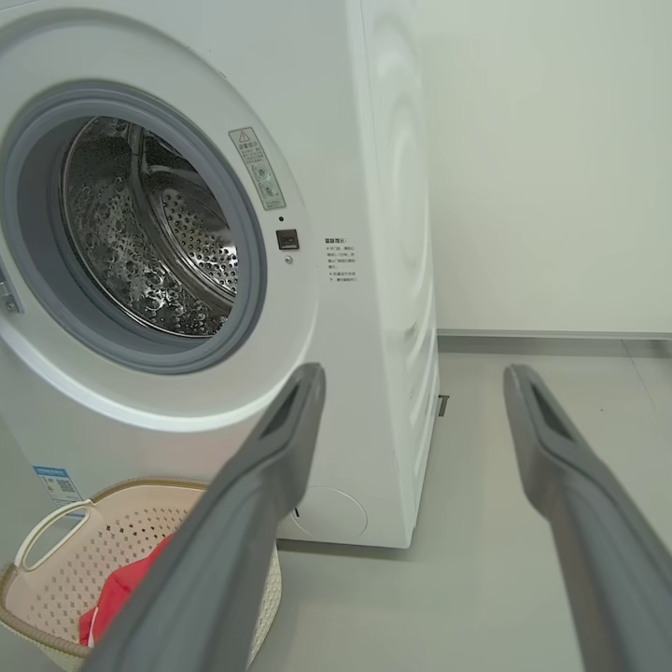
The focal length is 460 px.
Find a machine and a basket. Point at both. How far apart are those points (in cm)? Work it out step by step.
Machine: at (0, 244), depth ≈ 54.5 cm
Basket: at (46, 591), depth ≈ 54.3 cm
Gap across the image ≈ 42.6 cm
Depth gap = 54.5 - 54.3 = 0.2 cm
Total distance = √(gap across the image² + depth gap²) = √(42.6² + 0.2²) = 42.6 cm
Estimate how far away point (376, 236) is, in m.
0.45
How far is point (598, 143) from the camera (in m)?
0.91
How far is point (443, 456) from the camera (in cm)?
86.8
